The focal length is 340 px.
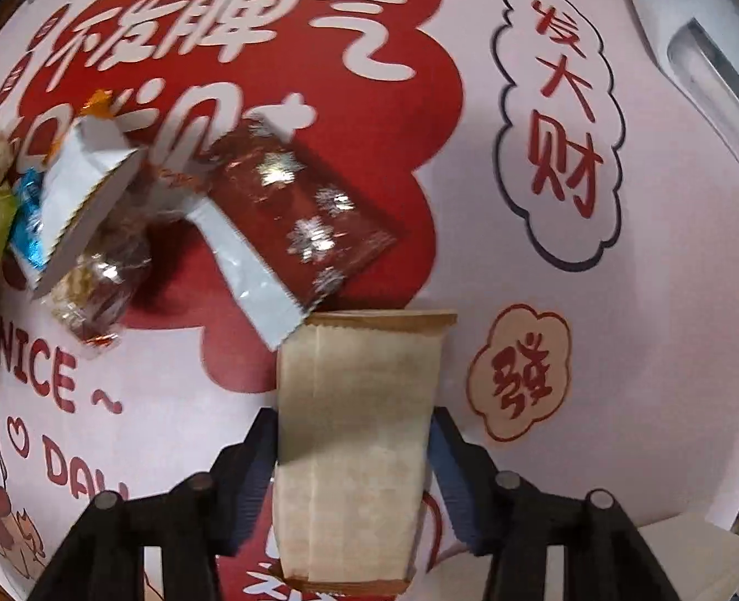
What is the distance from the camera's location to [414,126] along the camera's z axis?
0.417ft

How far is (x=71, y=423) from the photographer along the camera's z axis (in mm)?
113

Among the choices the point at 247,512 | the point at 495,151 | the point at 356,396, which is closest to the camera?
the point at 247,512

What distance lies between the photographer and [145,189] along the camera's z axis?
9.6 cm

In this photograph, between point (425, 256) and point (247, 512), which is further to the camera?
point (425, 256)

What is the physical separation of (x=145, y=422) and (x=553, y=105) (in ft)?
0.804

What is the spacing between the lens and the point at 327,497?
0.103 metres

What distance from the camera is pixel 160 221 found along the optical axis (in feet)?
0.344

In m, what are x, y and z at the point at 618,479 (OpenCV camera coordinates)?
(0.139, 0.093, 0.127)

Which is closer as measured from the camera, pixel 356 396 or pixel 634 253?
pixel 356 396

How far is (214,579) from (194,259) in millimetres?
112

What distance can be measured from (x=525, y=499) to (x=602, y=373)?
0.098m

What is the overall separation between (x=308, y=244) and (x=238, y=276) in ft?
0.087

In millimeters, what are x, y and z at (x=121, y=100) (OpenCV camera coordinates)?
(-130, -112, 121)

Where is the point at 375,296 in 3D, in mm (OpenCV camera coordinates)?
(2, -1, 123)

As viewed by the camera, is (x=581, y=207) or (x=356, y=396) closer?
(x=356, y=396)

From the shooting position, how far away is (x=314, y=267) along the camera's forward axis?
0.112 m

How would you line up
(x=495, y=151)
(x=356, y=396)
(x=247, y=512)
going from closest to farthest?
(x=247, y=512), (x=356, y=396), (x=495, y=151)

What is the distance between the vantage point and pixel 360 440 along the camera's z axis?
0.349ft

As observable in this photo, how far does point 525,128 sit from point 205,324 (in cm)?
16.3

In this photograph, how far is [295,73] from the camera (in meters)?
0.126

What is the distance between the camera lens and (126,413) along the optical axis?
0.116 metres

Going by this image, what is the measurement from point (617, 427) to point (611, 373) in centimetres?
3.0
